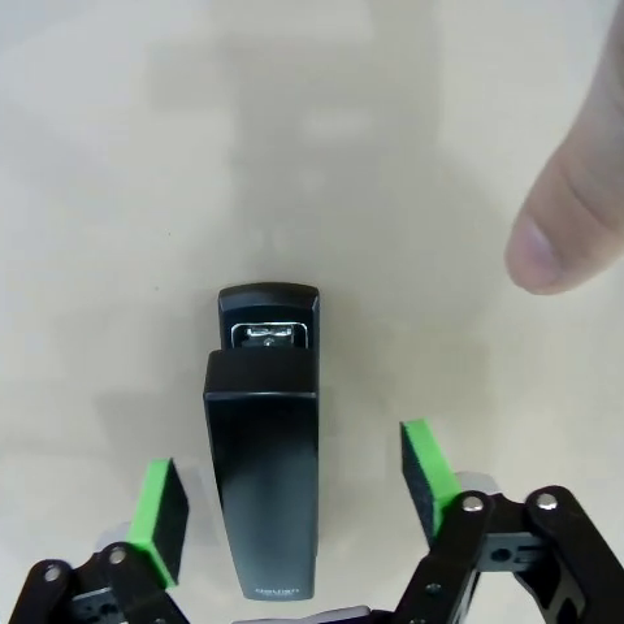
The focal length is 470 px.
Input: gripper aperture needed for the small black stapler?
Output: I'd put it at 2.9 centimetres.
